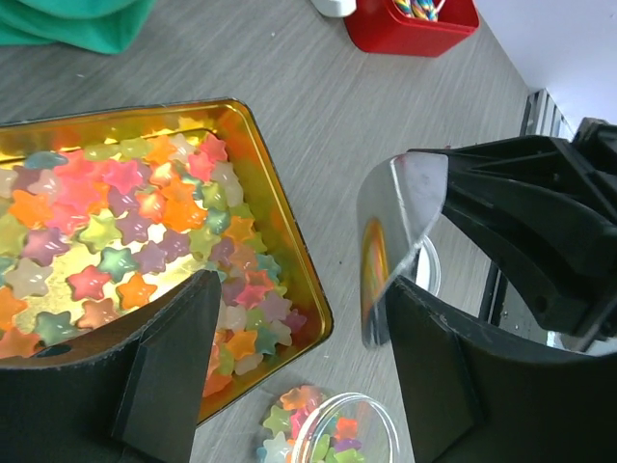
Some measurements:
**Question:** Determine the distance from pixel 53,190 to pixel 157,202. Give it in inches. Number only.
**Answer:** 2

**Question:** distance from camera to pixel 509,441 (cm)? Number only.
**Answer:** 6

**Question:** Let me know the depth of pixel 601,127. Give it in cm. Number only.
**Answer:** 19

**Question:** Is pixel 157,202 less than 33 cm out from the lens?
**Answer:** Yes.

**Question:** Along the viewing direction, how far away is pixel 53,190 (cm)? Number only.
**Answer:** 21

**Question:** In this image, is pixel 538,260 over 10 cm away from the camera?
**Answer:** Yes.

